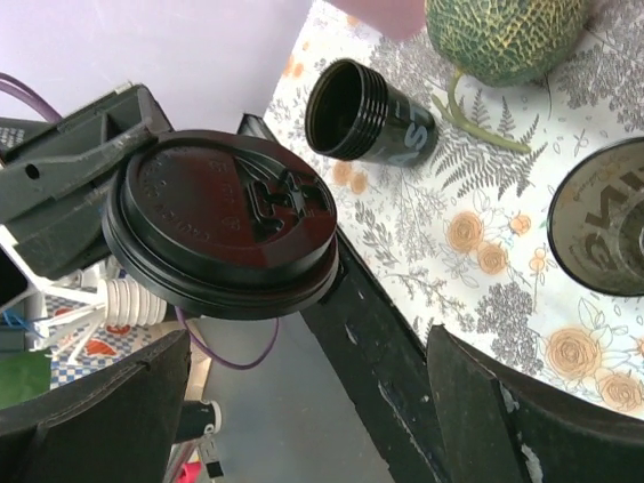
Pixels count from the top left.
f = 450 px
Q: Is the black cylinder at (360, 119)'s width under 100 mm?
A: yes
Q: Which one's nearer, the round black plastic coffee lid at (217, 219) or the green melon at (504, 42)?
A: the round black plastic coffee lid
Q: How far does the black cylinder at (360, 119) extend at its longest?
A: approx. 137 mm
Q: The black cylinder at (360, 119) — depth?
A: approx. 390 mm
